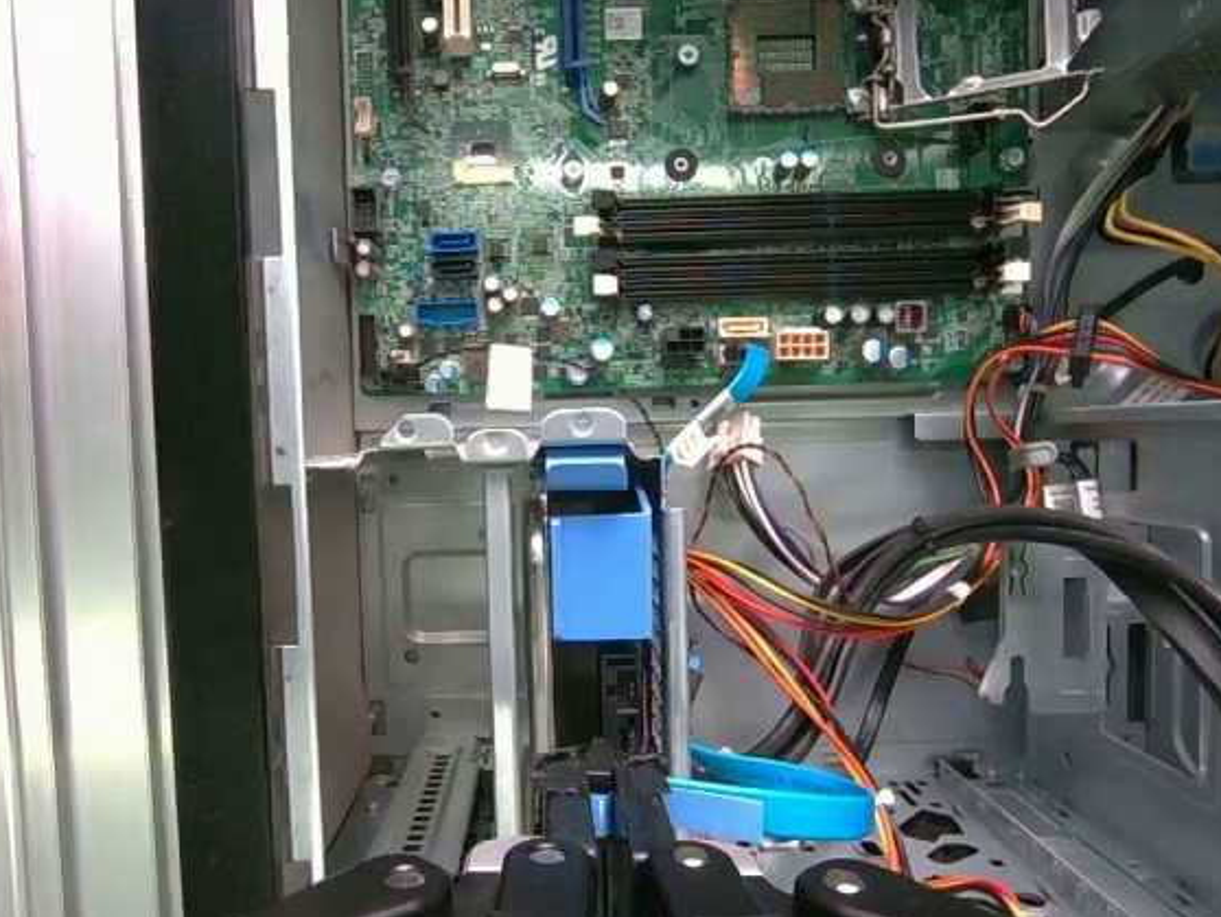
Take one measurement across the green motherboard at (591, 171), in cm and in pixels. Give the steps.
Actual size ≈ 24.4 cm
Endpoints: (351, 171), (1027, 171)
Size in the image = 1027 - 351 = 676 px
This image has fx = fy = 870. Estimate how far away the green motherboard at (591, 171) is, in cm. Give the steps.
Depth = focal length · actual size / size in the image = 870 · 24.4 / 676 = 31.4 cm
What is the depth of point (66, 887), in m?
0.346
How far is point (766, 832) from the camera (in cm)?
20.3
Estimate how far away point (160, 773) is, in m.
0.343
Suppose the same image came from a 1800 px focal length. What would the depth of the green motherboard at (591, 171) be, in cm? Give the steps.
Depth = focal length · actual size / size in the image = 1800 · 24.4 / 676 = 65.0 cm
